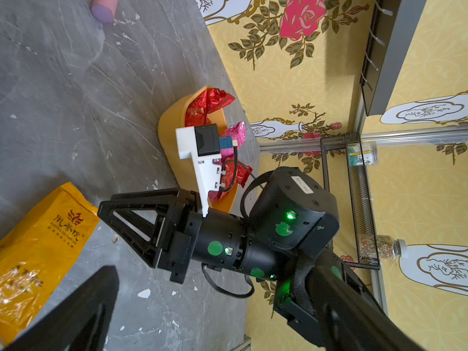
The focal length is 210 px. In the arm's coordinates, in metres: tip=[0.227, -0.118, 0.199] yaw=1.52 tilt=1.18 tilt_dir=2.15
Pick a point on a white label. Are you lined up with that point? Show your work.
White label: pixel (305, 188)
Spot straight below the gripper: (36, 238)
Error right in the image ≈ 0.122 m
Error up in the image ≈ 0.038 m
Image right, in the arm's axes = (cos(yaw), sin(yaw)) = (cos(1.52), sin(1.52)) = (0.051, 0.999)
Image up, in the arm's axes = (-sin(yaw), cos(yaw)) = (-0.999, 0.051)
Move = error right × image right + error up × image up = 0.122 × (0.051, 0.999) + 0.038 × (-0.999, 0.051) = (-0.032, 0.124) m
New position = tip + move = (0.227, -0.118) + (-0.032, 0.124) = (0.195, 0.006) m
Distance to move = √((-0.032)² + 0.124²) = 0.128 m
Lined up (within 0.02 m)? 0.128 ≥ 0.02, so no
